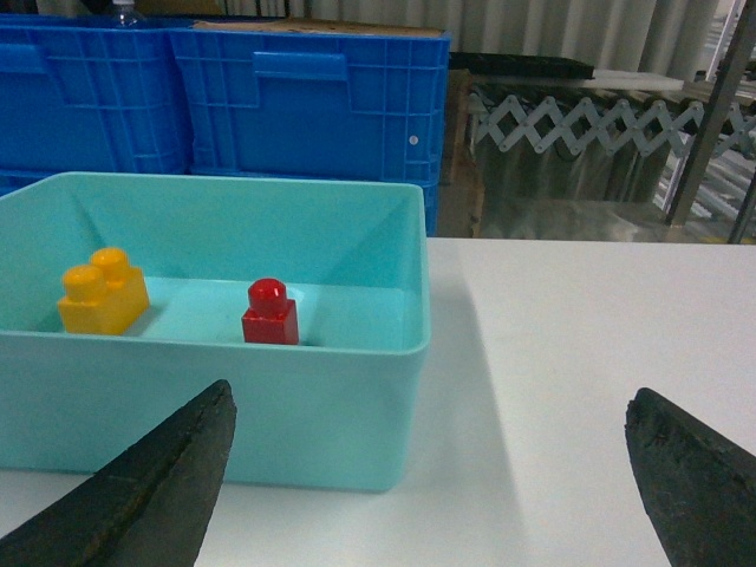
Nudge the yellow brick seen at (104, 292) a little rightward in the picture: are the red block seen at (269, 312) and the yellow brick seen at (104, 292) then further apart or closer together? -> closer together
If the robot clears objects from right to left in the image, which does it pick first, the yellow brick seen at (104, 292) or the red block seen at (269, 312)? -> the red block
